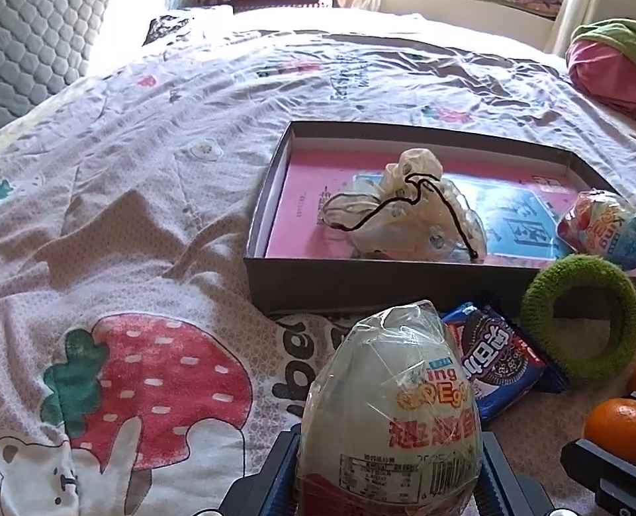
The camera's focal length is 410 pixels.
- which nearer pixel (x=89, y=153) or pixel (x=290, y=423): Pixel (x=290, y=423)
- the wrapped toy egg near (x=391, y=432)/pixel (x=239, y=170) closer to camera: The wrapped toy egg near (x=391, y=432)
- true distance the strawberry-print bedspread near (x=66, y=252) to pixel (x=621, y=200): 40 cm
